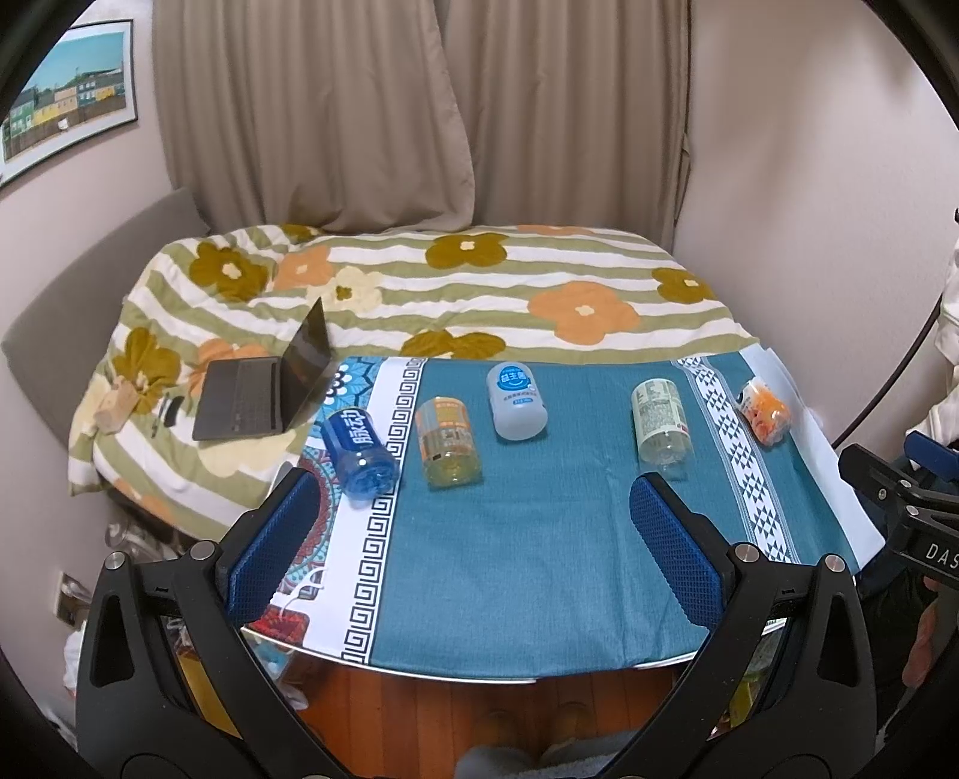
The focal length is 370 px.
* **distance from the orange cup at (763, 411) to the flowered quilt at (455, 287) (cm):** 82.7
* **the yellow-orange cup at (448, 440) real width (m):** 0.056
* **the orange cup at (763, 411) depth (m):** 0.377
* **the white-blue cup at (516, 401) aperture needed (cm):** 5.6
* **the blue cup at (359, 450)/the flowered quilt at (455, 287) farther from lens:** flowered quilt
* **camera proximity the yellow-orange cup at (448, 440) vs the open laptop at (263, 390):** yellow-orange cup
